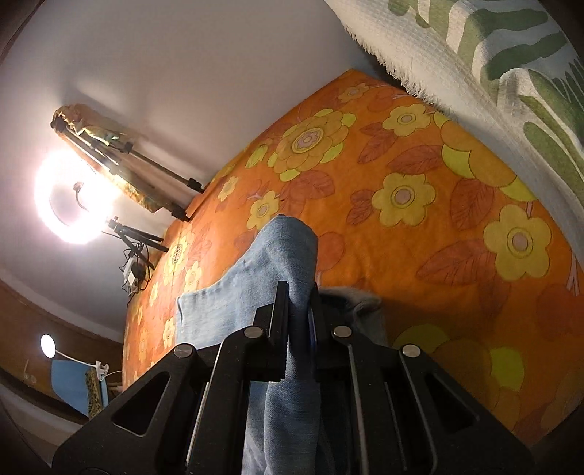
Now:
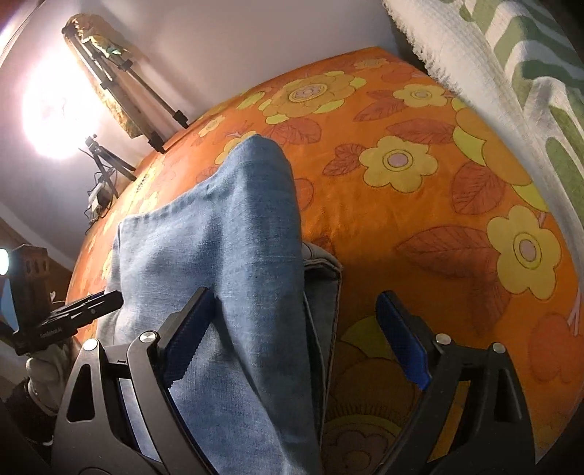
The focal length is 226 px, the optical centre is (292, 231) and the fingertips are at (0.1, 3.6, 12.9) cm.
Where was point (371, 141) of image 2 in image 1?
[378, 183]
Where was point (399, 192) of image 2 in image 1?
[410, 226]
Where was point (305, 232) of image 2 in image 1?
[346, 277]
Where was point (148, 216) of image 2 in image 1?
[205, 292]
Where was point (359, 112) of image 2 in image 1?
[359, 154]
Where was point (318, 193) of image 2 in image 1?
[348, 242]
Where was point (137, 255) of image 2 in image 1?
[202, 327]
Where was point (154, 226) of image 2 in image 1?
[212, 300]
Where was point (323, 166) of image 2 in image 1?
[345, 216]
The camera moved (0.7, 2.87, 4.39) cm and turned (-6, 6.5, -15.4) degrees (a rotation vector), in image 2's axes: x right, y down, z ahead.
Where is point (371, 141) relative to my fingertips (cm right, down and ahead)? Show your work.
Match in image 1: (378, 183)
Lens distortion: too large to triangulate
Depth ~ 18.0 cm
Right of the camera ~ 7.0 cm
Down from the camera ~ -7.9 cm
From the fingertips = (right, down, depth) - fingertips = (7.0, -7.9, 18.0) - (0.1, 3.6, 12.9) = (6.9, -11.5, 5.1) cm
Between the fingers? no
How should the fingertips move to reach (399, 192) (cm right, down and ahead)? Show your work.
Match in image 1: (410, 226)
Lens distortion: too large to triangulate
Depth ~ 14.4 cm
Right of the camera ~ 7.5 cm
Down from the camera ~ -2.8 cm
From the fingertips = (right, down, depth) - fingertips = (7.5, -2.8, 14.4) - (0.1, 3.6, 12.9) = (7.4, -6.4, 1.5) cm
Between the fingers? no
